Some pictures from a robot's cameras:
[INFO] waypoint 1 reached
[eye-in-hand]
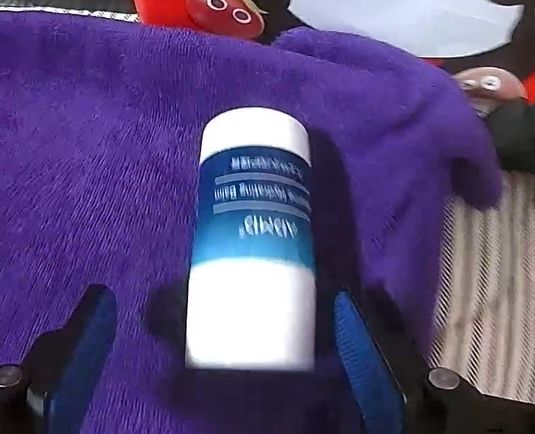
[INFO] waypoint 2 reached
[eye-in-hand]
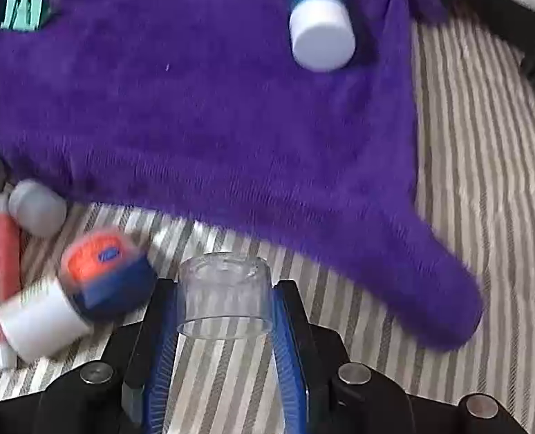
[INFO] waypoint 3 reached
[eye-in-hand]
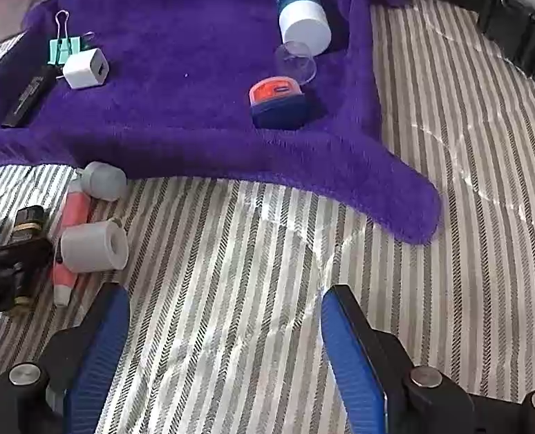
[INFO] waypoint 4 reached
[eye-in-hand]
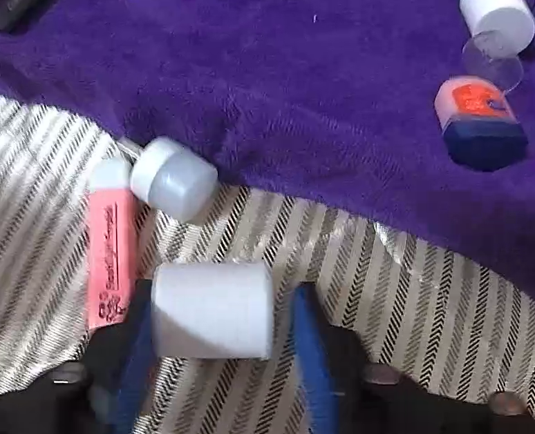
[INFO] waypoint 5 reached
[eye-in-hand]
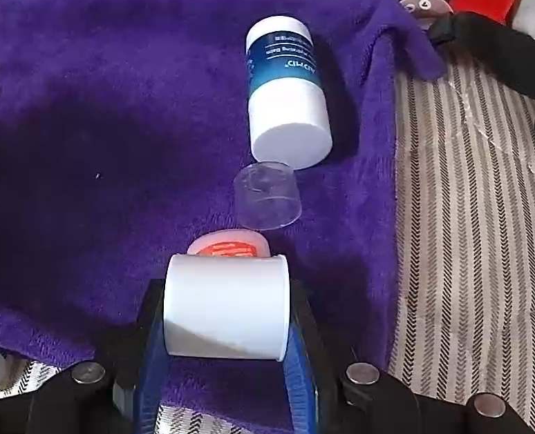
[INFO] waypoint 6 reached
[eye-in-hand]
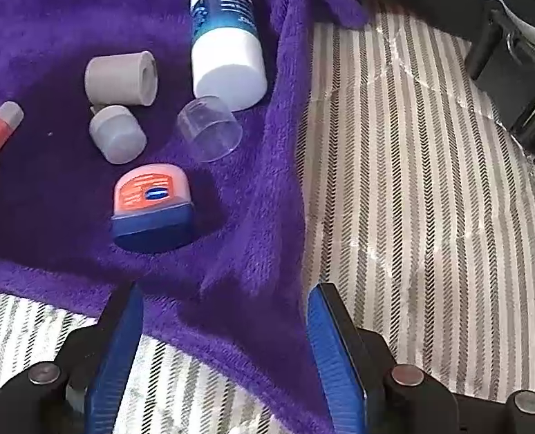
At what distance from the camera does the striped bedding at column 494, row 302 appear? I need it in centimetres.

17.0cm

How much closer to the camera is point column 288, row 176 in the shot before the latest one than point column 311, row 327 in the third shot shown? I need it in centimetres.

3.1cm

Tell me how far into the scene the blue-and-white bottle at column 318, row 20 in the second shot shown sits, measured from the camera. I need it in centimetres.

21.2cm

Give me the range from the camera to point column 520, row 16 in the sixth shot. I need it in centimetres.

20.6cm

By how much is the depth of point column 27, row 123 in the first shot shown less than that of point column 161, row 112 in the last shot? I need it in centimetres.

5.9cm

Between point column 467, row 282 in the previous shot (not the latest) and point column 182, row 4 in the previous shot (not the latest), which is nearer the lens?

point column 467, row 282 in the previous shot (not the latest)

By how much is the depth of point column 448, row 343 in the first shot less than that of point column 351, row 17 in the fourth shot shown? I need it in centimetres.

4.9cm

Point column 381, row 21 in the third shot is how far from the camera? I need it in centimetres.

32.2cm

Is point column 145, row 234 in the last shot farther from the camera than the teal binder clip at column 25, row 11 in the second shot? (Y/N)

N

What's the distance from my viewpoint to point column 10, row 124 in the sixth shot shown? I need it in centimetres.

21.2cm

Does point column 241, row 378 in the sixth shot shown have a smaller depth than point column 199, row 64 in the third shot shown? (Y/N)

Y

